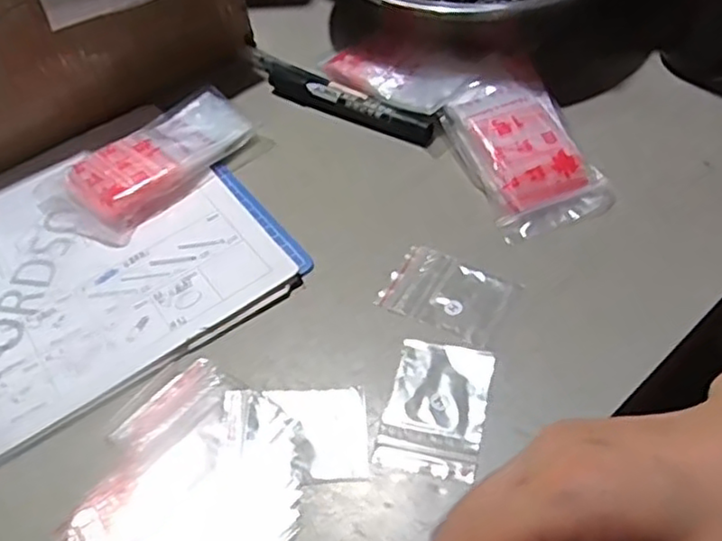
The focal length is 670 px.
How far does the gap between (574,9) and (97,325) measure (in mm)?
422

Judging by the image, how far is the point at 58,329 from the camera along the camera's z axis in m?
0.383

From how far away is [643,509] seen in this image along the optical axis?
0.642 ft

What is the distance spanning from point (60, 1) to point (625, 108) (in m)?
0.379

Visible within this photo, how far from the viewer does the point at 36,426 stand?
1.130 feet

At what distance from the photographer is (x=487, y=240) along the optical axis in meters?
0.397

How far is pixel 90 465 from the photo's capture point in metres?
0.326

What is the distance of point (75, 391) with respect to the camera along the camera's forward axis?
355 millimetres

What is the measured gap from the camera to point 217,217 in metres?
0.429

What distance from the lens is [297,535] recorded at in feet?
0.976

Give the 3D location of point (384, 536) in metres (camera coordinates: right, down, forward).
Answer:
(0.010, 0.118, 0.297)

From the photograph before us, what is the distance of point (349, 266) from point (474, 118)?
13.3cm

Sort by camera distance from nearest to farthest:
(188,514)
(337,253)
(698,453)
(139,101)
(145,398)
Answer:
(698,453), (188,514), (145,398), (337,253), (139,101)

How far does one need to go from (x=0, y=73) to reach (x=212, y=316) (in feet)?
0.734

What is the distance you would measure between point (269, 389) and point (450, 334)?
100 millimetres

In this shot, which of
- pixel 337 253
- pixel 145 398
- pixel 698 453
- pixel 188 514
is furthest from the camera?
pixel 337 253

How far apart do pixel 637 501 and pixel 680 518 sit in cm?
1.4

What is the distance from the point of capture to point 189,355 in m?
0.366

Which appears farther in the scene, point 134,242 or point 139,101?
point 139,101

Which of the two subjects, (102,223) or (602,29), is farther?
(602,29)

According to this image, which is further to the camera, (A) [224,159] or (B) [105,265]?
(A) [224,159]

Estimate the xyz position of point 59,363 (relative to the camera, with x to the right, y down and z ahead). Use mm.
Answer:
(-163, 50, 367)

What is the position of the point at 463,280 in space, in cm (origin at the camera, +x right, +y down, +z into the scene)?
(5.8, 0.6, 38.1)
